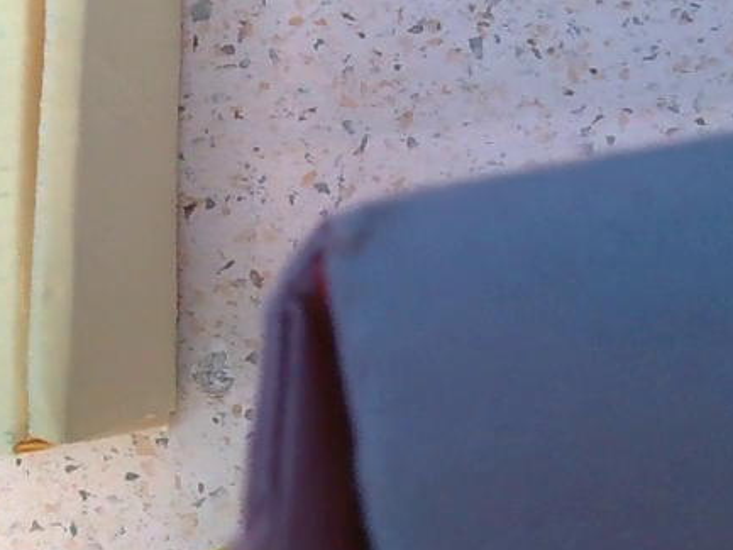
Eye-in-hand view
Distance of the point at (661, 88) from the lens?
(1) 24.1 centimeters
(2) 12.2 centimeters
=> (2) 12.2 centimeters
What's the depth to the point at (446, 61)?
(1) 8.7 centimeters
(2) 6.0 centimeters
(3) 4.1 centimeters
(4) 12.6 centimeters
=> (4) 12.6 centimeters
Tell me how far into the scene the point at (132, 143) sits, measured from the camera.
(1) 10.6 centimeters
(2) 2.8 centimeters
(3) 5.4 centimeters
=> (1) 10.6 centimeters
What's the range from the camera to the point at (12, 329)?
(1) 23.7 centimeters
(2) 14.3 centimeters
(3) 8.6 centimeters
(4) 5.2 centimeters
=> (3) 8.6 centimeters
